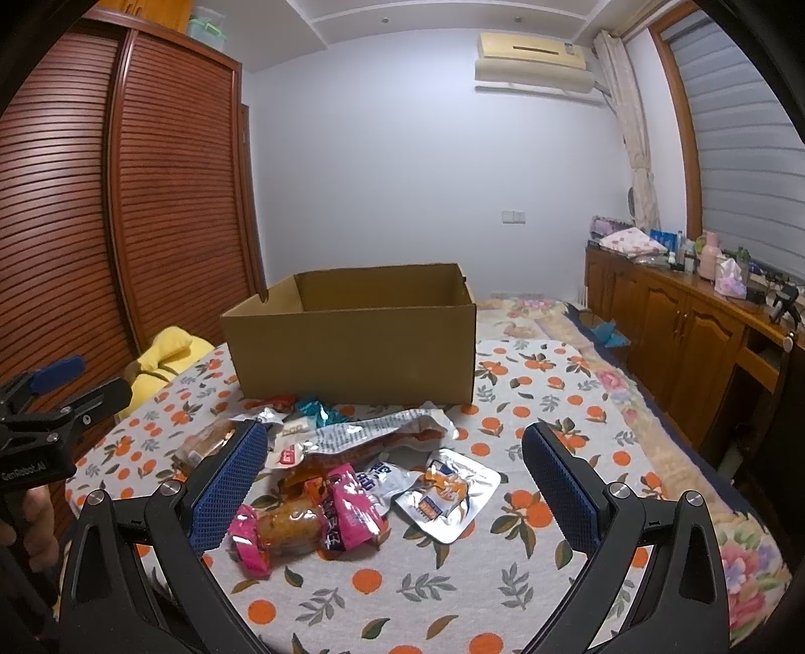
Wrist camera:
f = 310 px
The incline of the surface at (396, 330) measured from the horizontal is 89 deg.
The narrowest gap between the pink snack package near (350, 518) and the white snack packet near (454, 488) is 22 millimeters.
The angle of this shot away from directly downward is 68 deg.
